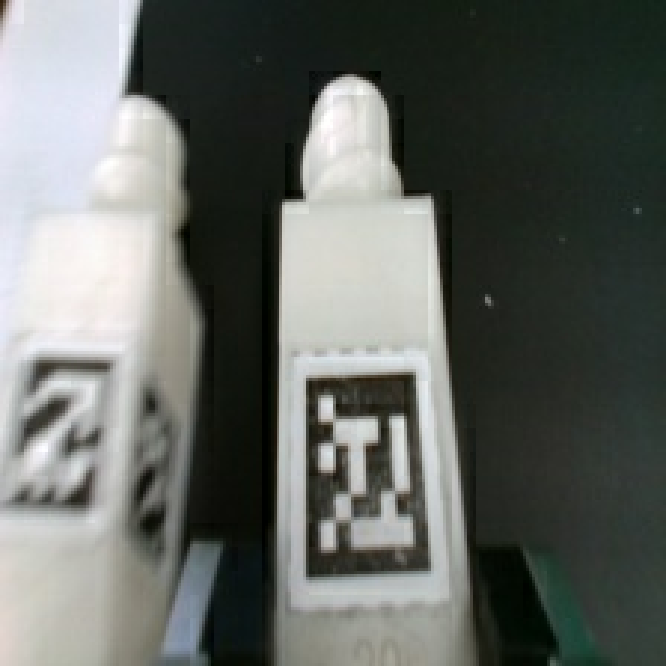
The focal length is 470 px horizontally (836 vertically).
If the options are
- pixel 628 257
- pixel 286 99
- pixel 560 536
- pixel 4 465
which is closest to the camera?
pixel 4 465

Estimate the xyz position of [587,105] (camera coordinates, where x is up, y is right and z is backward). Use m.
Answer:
(0.039, 0.077, -0.145)

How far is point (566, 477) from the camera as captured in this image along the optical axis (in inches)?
4.40

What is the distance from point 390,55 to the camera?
0.155 metres

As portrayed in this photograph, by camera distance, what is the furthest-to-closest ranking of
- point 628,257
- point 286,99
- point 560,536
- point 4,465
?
point 286,99 → point 628,257 → point 560,536 → point 4,465

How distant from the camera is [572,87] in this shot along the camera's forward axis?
0.148 metres

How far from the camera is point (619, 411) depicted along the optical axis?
0.116 m

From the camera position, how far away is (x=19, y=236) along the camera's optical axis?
0.453 ft

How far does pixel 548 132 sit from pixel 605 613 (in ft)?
0.261

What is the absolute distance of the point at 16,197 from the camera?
14.2 centimetres

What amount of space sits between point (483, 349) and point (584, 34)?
79 millimetres

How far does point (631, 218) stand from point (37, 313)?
0.149 meters

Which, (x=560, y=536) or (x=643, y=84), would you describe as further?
(x=643, y=84)

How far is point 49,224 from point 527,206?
0.397ft

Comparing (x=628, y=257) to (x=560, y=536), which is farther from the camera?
(x=628, y=257)

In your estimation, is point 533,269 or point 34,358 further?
point 533,269

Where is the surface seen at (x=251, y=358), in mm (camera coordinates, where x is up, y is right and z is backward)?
(-5, -23, -124)

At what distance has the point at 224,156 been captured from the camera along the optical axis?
0.145m

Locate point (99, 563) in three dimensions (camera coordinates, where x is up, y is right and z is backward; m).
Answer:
(-0.023, -0.041, -0.081)

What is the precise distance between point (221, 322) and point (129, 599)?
0.050 meters

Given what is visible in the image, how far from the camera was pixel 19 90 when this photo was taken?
15.6 cm

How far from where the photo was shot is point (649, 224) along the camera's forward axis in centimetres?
13.2

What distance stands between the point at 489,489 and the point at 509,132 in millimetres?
66
